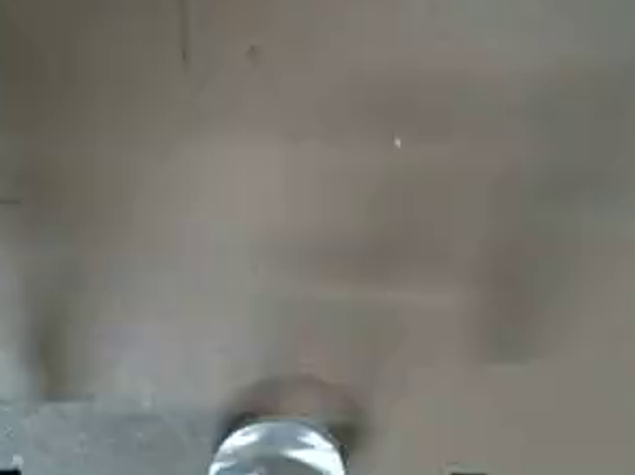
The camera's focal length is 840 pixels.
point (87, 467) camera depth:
16.4 cm
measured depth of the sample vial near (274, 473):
16.8 cm
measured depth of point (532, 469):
17.6 cm
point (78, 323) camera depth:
14.8 cm
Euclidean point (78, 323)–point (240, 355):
3.0 cm
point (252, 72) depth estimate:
12.9 cm
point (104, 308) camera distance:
14.7 cm
